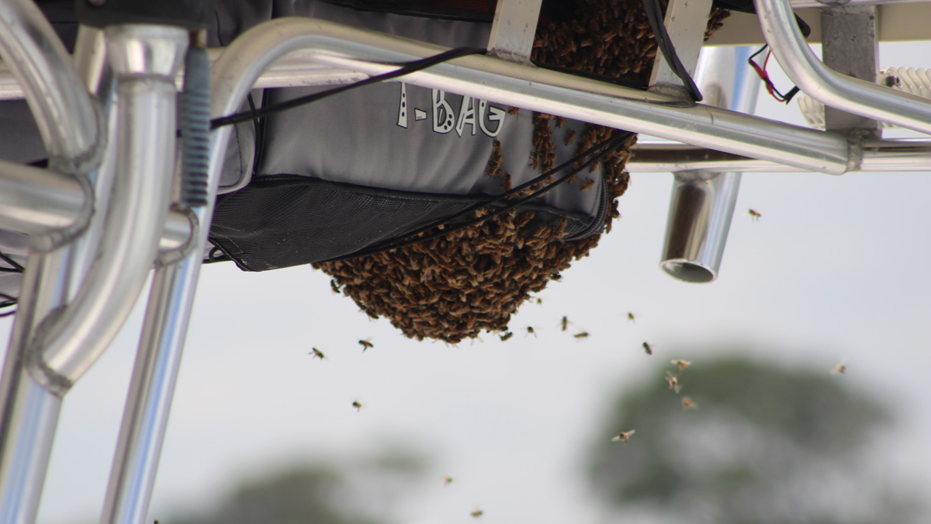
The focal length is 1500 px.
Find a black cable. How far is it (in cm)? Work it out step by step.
Pixel: (503, 209)
Edge pixels: (324, 260), (631, 134)
Size in pixels = √((631 - 324)² + (260 - 134)²) = 332 px
Actual size ≈ 28.5 cm
Distance from the camera = focal length · actual size / size in pixels = 1500 · 28.5 / 332 = 128.8 cm
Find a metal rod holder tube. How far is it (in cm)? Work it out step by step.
Pixel: (707, 189)
Edge pixels: (687, 279), (734, 49)
Size in pixels = √((734 - 687)² + (279 - 49)²) = 235 px
Actual size ≈ 25.8 cm
Distance from the camera = focal length · actual size / size in pixels = 1500 · 25.8 / 235 = 164.7 cm
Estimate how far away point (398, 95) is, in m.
1.17
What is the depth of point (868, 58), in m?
1.33
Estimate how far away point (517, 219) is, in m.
1.28
